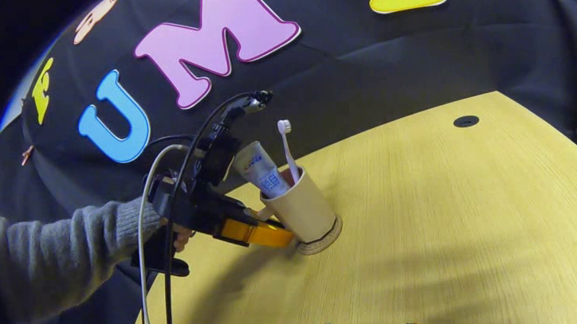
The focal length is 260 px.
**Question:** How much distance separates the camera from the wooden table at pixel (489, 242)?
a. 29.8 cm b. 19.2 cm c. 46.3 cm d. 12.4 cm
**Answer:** b. 19.2 cm

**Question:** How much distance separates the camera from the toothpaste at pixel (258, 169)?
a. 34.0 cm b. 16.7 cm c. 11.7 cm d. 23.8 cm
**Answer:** a. 34.0 cm

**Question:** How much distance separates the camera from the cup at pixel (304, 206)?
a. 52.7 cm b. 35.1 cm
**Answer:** b. 35.1 cm

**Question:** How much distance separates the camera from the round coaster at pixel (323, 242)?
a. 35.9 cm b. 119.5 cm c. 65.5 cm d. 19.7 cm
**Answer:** a. 35.9 cm

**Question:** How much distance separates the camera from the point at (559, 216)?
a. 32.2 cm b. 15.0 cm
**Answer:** b. 15.0 cm

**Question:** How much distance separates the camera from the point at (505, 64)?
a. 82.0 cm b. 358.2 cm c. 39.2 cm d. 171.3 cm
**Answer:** c. 39.2 cm

